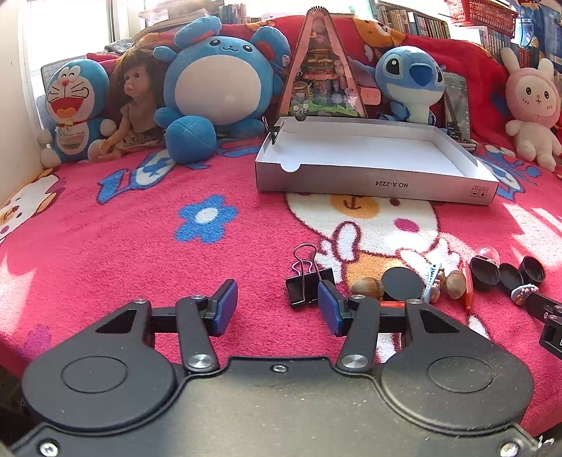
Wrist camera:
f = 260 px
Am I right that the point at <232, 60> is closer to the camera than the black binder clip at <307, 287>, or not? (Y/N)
N
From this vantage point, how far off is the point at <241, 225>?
About 0.247 meters
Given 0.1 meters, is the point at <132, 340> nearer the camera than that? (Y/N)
Y
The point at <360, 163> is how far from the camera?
About 0.344 meters
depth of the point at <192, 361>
About 0.059 meters
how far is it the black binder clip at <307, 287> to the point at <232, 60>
About 0.388 meters
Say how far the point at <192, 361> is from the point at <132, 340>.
About 0.021 meters
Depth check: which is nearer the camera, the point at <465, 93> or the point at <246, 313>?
The point at <246, 313>
